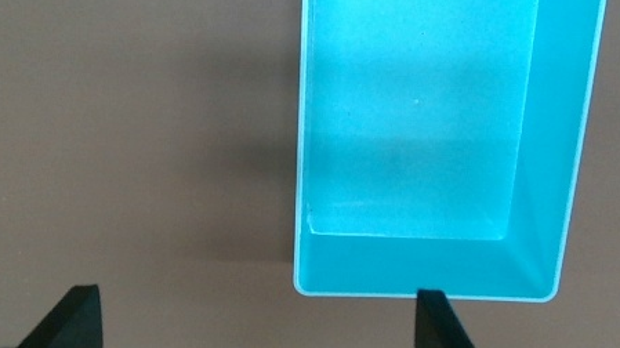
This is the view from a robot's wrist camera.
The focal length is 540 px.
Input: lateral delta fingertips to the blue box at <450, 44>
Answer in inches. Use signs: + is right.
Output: 6.4
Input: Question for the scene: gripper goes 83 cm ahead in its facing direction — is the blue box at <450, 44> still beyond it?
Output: Nope.
